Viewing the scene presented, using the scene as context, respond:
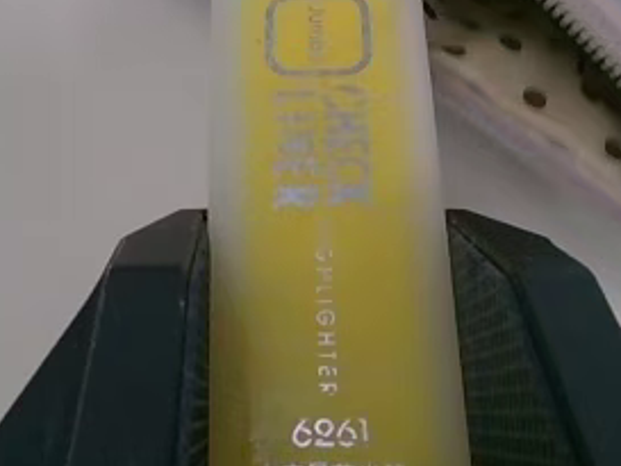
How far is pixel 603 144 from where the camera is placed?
14.3 centimetres

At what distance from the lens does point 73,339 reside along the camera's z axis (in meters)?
0.069

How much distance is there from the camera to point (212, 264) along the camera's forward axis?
3.48 inches

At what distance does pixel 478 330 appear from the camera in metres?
0.081

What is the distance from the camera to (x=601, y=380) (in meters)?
0.067

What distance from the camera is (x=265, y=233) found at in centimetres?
9.0

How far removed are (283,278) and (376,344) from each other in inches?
0.42

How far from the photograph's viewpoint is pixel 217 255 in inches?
3.50

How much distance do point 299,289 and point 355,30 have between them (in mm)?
32

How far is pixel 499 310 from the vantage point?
0.254 ft

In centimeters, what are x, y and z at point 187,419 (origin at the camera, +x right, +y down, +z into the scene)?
(-0.9, 1.3, 6.4)

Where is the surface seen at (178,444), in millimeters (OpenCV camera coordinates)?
(-9, 15, 62)

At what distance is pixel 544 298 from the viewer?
0.247 feet

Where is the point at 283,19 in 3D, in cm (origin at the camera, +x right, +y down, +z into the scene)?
(-0.3, -2.4, 10.2)
